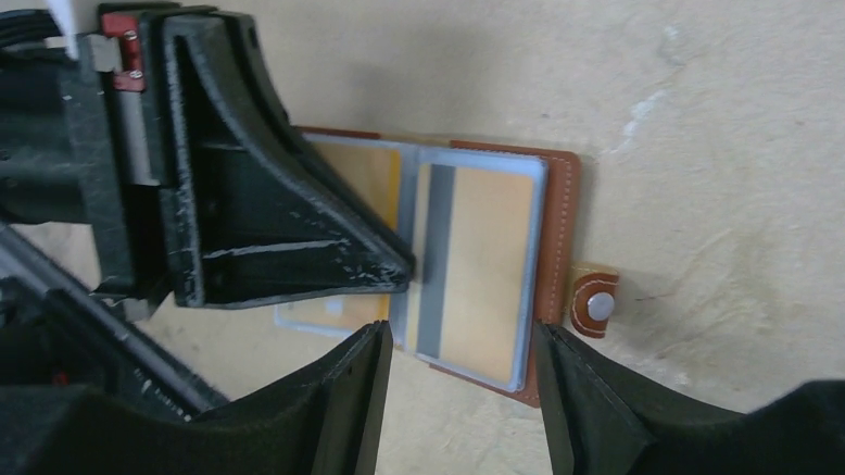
How far does the open card holder at x=560, y=230 sit to either side of the jaws? (in inches) Reply in plain English.
1.5 inches to the right or so.

